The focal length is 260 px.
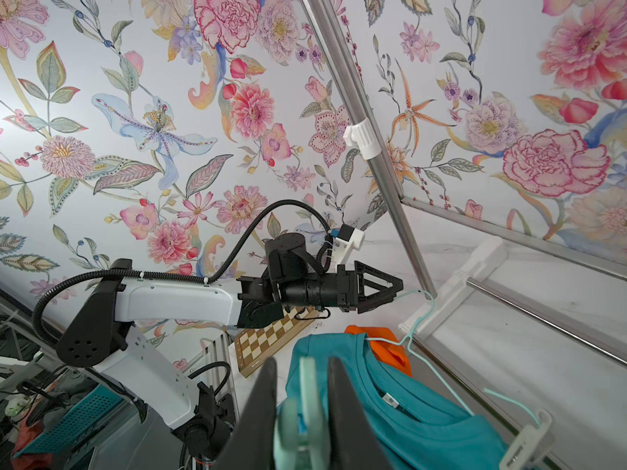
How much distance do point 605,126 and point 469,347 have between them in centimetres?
37.5

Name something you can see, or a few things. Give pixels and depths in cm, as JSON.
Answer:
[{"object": "mint clothespin", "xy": [305, 407], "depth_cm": 7.7}]

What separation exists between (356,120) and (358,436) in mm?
358

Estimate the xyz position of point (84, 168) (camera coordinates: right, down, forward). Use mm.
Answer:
(-547, -149, 596)

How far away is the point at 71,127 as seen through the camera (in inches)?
22.16

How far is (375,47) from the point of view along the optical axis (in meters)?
0.650

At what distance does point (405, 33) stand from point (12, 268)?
3.409ft

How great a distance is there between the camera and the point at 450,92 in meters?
0.560

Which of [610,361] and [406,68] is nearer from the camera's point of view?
[610,361]

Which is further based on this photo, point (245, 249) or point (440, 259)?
point (245, 249)

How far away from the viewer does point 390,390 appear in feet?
1.287

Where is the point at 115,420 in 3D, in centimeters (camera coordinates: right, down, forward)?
(-64.4, 56.1, 84.0)

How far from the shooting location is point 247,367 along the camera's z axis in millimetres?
687

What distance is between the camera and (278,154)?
77.2 cm

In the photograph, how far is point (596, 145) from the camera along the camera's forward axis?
0.419 metres

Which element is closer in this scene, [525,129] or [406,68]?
[525,129]

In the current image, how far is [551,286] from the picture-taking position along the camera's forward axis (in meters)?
0.495

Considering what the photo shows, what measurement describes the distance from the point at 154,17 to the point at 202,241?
0.518 meters
